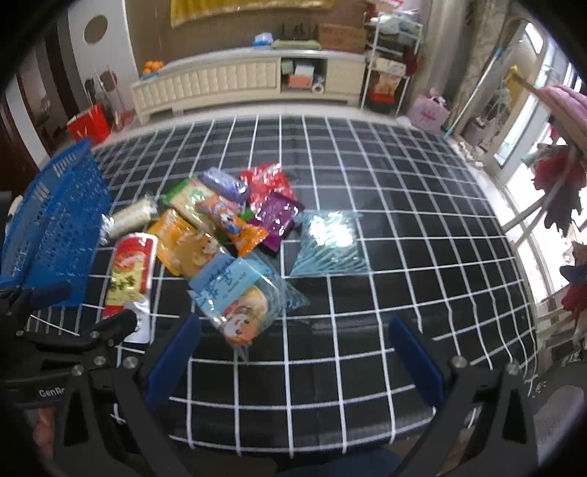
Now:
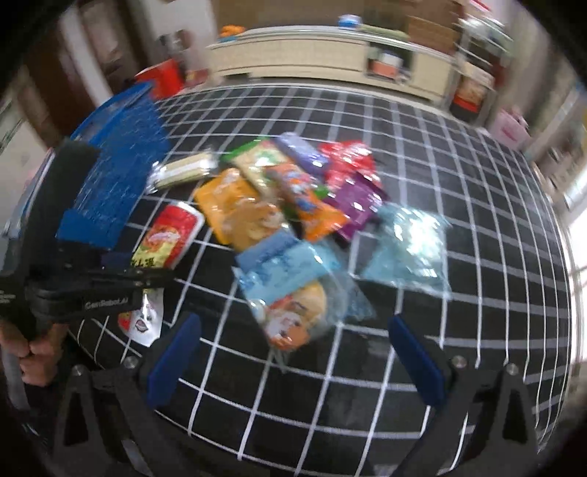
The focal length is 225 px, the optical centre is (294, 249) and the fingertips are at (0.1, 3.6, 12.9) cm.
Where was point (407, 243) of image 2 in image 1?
[324, 240]
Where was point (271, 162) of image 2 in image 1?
[201, 198]
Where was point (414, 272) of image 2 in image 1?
[335, 261]
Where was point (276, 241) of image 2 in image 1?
[216, 263]
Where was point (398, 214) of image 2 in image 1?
[313, 218]
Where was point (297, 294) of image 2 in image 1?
[241, 299]
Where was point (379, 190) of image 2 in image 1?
[295, 202]
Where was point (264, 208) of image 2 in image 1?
[202, 239]
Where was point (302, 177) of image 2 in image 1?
[228, 206]
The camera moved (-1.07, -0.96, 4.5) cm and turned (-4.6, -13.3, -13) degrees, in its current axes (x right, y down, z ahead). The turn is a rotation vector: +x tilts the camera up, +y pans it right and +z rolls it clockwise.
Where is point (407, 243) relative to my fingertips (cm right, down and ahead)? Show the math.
In image 1: (324, 240)
Lens distortion: too large to triangulate
Depth by eye ≈ 17.1 cm
Right of the camera ≈ 9.5 cm
Down from the camera ≈ -0.5 cm
From the fingertips = (right, down, depth) - fingertips = (9.5, -0.5, 17.1) - (0.1, 3.6, 12.9) = (9.4, -4.1, 4.2) cm
Would the fingertips close on that exact spot? no
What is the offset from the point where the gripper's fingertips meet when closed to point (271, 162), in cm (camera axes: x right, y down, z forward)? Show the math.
In image 1: (201, 198)
Lens distortion: small
With the camera's turn undone = (201, 198) rotated by (4.6, 13.3, 13) degrees = (271, 169)
Disparity in y = 169 - 162 = 7 px, too small to triangulate
Depth by eye ≈ 24.9 cm
Right of the camera ≈ -2.7 cm
Down from the camera ≈ -10.2 cm
From the fingertips = (right, down, depth) - fingertips = (-2.7, -10.2, 24.9) - (0.1, 3.6, 12.9) = (-2.8, -13.8, 12.0) cm
Would the fingertips close on that exact spot? no
